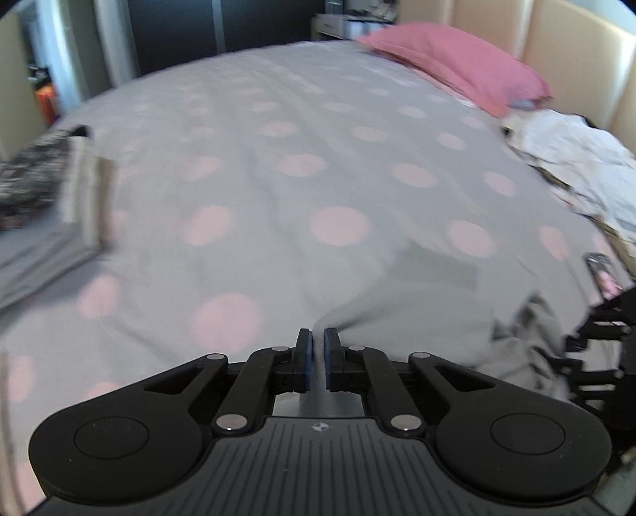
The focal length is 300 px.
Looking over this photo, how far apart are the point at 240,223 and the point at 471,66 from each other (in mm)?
971

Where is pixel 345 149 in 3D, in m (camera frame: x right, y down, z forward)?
(0.047, -0.218, 0.526)

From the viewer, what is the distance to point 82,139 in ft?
1.35

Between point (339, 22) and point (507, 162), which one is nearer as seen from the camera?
point (507, 162)

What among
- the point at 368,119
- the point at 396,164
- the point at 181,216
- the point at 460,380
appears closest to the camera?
the point at 460,380

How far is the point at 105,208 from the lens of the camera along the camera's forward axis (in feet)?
1.37

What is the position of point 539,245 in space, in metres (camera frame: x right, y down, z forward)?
(0.353, -0.033, 0.386)

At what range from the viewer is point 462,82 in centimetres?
78.4

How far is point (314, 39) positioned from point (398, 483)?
2.63m

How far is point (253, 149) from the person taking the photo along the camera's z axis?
524 mm

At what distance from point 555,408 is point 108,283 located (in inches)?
17.48

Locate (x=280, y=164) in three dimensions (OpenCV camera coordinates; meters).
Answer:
(-0.068, -0.174, 0.488)

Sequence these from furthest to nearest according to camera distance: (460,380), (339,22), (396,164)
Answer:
(339,22)
(396,164)
(460,380)

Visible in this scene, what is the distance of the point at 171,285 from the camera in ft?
1.09

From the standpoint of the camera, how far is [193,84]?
841 mm

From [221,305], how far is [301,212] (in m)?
0.17

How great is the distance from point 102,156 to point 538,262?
937 millimetres

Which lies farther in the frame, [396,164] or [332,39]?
[332,39]

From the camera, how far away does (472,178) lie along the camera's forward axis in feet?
1.60

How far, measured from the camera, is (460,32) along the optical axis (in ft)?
2.74

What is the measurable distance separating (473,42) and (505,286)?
1067 millimetres

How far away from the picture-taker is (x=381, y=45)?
102.0 cm

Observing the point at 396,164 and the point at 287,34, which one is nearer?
the point at 396,164
